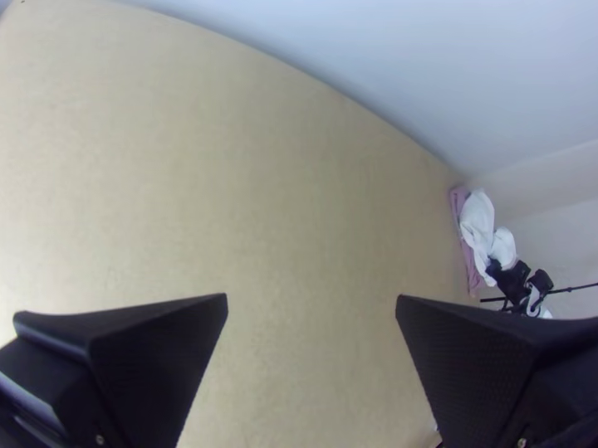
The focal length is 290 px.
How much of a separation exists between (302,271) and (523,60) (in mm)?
678

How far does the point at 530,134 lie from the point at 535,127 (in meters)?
0.05

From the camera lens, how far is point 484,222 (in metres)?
0.68

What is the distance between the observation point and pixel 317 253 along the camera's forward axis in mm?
379

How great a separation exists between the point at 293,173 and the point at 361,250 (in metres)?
0.16

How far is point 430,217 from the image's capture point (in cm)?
61.4

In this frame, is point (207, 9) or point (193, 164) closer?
point (193, 164)

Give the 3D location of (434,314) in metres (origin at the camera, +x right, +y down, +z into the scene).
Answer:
(0.041, 0.028, 0.078)

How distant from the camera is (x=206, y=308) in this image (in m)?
0.09

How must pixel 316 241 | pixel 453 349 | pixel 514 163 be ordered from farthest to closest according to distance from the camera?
pixel 514 163 → pixel 316 241 → pixel 453 349

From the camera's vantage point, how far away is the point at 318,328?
35.2 cm

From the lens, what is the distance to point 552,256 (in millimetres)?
1336

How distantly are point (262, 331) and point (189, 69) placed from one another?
1.104 ft

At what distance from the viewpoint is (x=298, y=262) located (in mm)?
356

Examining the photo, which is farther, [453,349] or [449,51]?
[449,51]

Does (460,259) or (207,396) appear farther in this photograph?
(460,259)

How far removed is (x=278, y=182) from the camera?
0.36m

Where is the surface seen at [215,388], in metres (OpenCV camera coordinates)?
(-0.088, 0.169, 0.252)

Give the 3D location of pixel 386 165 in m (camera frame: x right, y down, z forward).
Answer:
(0.172, -0.116, 0.540)

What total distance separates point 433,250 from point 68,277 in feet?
2.13

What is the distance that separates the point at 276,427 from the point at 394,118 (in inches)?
30.10

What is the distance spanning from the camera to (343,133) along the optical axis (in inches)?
18.69

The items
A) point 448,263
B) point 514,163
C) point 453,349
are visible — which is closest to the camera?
point 453,349
